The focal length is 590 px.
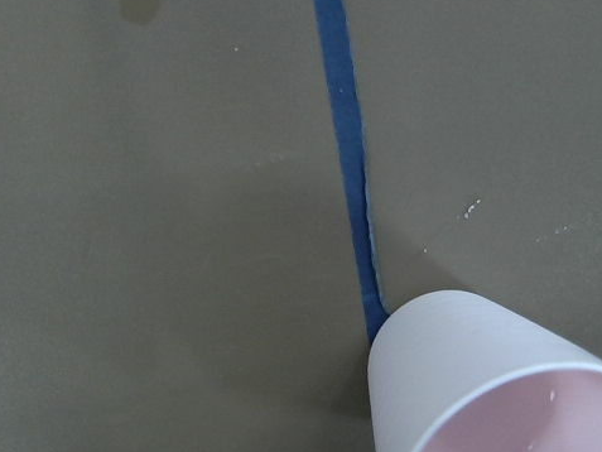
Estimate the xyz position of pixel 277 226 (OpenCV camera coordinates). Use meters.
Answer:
(-0.008, 0.000, 0.206)

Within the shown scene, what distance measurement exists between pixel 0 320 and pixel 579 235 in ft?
0.685

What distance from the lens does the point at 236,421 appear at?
0.220 m

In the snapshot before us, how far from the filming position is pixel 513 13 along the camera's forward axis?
196 mm

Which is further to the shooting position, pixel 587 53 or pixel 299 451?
pixel 299 451

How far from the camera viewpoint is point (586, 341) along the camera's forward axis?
22.4 cm

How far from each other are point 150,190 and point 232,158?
0.097 ft

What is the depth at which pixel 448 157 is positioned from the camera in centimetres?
20.6

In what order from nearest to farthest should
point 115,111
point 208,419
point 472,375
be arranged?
point 472,375, point 115,111, point 208,419

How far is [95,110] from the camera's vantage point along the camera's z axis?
7.64 inches

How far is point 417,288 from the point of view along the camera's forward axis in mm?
215

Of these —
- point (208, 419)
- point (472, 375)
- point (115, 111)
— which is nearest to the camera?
point (472, 375)

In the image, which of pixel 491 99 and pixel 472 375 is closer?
pixel 472 375

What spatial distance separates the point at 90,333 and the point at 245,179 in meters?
0.076

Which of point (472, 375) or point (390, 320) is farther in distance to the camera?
point (390, 320)

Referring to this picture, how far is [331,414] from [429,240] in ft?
0.248

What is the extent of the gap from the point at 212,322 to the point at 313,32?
0.349ft

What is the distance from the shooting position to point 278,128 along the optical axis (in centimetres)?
19.9

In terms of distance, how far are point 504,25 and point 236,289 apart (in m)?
0.130

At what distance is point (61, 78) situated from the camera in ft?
0.628

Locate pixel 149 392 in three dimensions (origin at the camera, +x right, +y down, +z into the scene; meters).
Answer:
(-0.054, 0.060, 0.215)

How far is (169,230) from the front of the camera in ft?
0.669

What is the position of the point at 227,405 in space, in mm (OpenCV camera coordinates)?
(-27, 66, 219)
